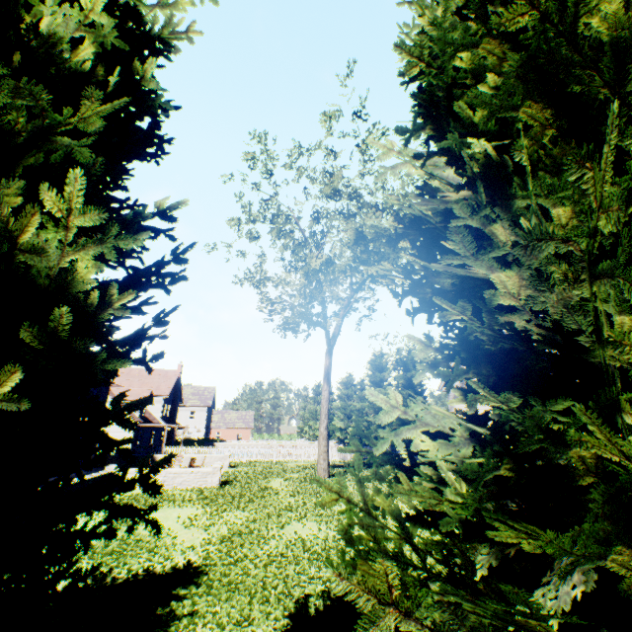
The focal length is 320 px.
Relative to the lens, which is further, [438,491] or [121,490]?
[438,491]

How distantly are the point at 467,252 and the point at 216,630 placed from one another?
7.93 metres

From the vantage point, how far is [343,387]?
53500 mm

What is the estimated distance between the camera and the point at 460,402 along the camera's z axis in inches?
126

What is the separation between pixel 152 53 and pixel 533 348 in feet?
12.8

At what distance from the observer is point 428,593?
1.68 m

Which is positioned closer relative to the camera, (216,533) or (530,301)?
(530,301)

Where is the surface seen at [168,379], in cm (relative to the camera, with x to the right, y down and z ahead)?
(-2142, 924, 4584)

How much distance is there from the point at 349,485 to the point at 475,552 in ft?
54.8

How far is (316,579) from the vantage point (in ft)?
25.1

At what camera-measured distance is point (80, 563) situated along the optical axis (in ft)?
26.0

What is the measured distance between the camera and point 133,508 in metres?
2.41

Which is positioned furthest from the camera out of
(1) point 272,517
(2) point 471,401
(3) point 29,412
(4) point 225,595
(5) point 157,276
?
(1) point 272,517

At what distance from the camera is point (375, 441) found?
3.42m

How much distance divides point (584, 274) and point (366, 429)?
138 ft

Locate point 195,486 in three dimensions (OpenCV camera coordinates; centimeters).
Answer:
(-610, 858, 1592)

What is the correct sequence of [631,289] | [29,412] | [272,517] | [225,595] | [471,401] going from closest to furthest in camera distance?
[631,289] → [29,412] → [471,401] → [225,595] → [272,517]

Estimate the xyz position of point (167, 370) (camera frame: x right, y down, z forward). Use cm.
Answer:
(-2259, 833, 4803)

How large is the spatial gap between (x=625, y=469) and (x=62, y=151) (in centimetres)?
357

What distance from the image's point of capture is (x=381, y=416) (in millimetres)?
3096

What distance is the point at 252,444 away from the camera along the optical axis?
5169 centimetres

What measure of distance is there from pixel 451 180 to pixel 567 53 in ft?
6.06

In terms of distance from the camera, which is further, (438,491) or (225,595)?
(225,595)
